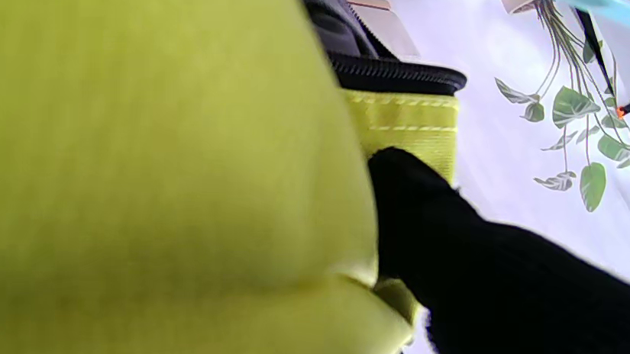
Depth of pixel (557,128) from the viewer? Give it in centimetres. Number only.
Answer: 88.4
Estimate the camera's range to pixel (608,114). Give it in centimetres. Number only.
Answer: 95.6
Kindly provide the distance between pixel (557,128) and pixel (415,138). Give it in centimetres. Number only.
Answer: 90.2
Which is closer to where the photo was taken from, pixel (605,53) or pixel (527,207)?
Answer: pixel (527,207)
